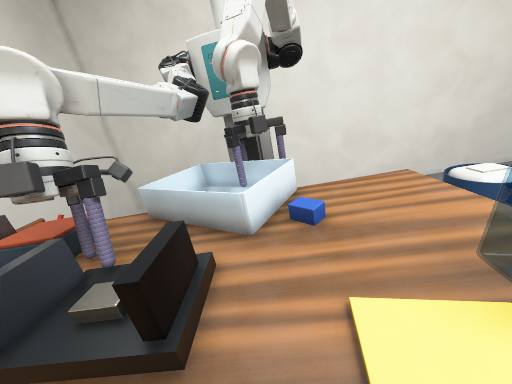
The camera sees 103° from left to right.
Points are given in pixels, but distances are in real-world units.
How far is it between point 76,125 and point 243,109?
214.4 cm

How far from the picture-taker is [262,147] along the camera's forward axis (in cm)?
110.3

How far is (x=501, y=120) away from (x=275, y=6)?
2759 mm

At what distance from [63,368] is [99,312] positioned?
4.1 cm

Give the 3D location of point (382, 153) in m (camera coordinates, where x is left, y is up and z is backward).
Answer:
(-1.350, 0.411, -2.168)

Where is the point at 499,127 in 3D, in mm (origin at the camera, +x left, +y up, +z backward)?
(-2454, 650, -2047)

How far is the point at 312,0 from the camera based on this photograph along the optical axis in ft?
5.69

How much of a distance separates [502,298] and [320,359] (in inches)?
6.22

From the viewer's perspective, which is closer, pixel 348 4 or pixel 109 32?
pixel 348 4

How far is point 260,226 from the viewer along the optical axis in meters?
0.34

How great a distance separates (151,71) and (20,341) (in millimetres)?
2329

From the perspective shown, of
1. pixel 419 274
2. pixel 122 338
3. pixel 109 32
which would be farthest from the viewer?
pixel 109 32

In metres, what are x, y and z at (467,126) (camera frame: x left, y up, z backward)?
(-2.137, 0.662, -2.051)

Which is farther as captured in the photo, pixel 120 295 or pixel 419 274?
pixel 419 274

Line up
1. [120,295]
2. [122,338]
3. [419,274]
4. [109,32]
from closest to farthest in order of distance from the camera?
[120,295]
[122,338]
[419,274]
[109,32]

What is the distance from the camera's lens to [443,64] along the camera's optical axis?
1.87 metres

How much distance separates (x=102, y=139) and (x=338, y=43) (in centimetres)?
246.7

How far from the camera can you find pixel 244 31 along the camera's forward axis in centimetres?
40.2

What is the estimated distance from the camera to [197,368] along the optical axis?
0.522ft

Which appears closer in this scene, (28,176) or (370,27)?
(28,176)

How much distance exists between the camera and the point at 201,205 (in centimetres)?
35.5

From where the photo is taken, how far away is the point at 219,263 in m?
0.27

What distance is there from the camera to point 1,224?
386 millimetres
